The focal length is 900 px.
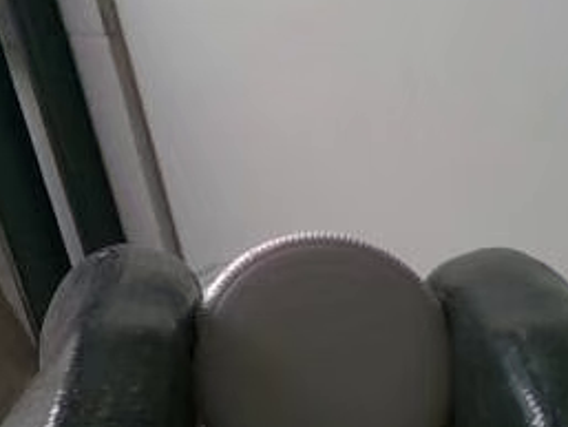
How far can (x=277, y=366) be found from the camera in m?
0.088

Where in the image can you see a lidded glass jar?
(319,405)

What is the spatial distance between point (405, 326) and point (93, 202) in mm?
706

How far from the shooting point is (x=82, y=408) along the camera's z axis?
0.221ft

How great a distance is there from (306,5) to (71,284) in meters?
0.398

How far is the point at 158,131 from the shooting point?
2.408 feet

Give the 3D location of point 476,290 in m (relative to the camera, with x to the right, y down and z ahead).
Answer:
(0.020, 0.008, 0.091)

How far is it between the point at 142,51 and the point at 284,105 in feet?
0.699

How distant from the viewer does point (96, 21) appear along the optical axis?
70.1cm

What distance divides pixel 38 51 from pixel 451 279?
2.281 ft

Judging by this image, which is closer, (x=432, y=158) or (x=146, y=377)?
(x=146, y=377)

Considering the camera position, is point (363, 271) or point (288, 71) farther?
point (288, 71)

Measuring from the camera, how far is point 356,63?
454 mm

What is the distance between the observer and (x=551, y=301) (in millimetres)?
86

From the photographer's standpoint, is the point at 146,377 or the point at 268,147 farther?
the point at 268,147

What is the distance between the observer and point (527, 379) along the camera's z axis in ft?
0.245

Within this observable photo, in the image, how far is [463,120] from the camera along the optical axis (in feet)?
1.321

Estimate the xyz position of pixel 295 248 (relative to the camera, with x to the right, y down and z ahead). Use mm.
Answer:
(1, 4, 93)
